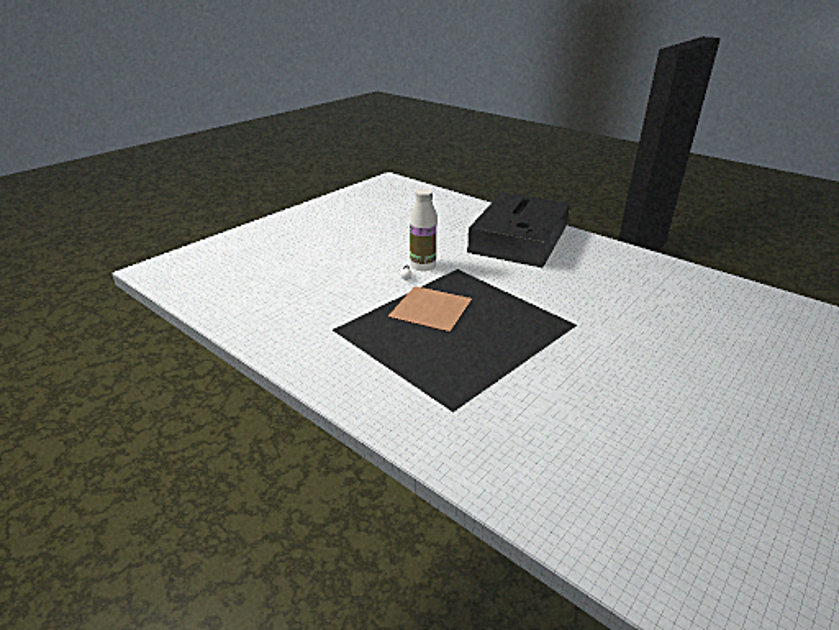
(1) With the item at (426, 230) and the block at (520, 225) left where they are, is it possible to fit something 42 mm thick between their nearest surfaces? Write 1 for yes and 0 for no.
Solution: 1
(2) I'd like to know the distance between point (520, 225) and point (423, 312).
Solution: 313 mm
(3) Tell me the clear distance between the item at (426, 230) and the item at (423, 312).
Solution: 63 mm
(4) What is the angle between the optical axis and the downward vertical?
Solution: 57°
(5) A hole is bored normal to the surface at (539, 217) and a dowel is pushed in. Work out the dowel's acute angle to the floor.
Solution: 90°
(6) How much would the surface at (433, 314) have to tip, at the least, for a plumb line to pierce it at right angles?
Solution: 0°
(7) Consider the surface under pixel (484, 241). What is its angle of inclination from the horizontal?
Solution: 90°
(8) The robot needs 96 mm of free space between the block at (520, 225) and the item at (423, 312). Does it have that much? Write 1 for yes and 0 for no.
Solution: 1
